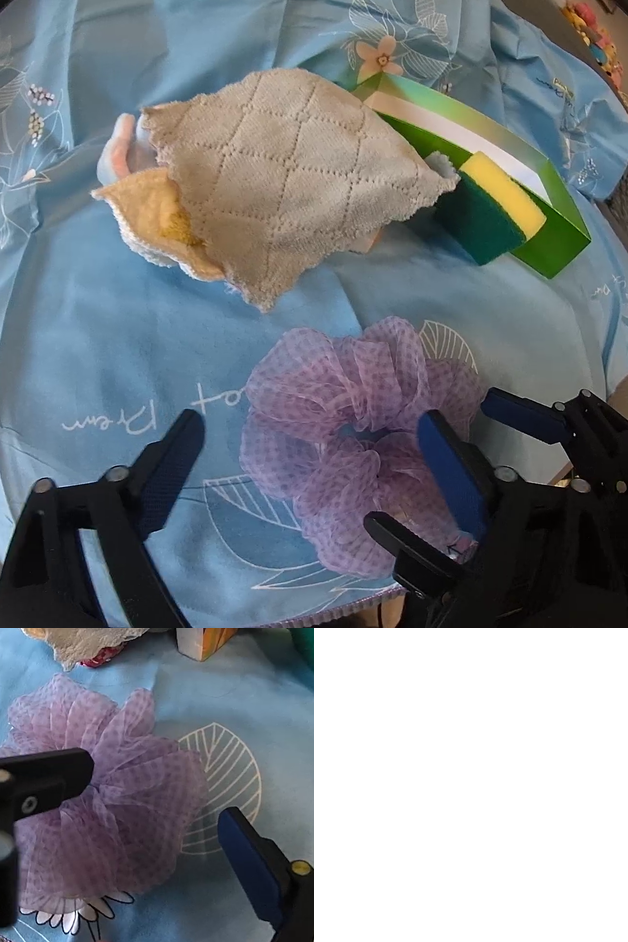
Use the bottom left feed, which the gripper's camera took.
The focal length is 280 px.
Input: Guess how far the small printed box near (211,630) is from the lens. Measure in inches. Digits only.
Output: 6.7
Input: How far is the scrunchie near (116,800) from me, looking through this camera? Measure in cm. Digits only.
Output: 11.5
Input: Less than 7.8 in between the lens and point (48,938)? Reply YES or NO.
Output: YES
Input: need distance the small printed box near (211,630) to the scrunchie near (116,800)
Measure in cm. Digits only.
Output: 13.7
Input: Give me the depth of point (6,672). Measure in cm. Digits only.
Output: 21.0
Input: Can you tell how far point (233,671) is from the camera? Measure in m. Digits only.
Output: 0.186
